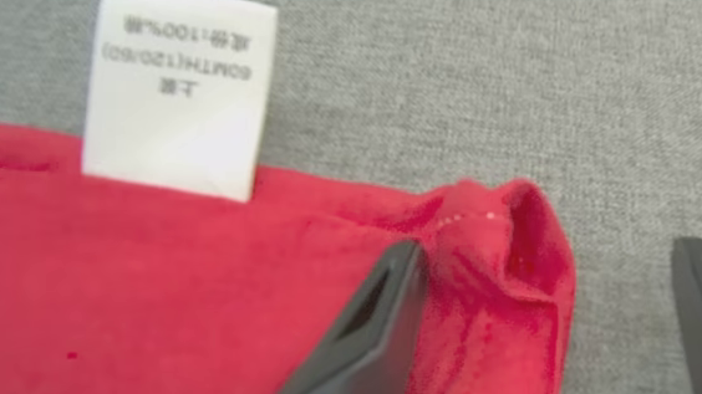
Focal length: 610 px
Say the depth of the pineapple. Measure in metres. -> I can't find the pineapple in this picture.
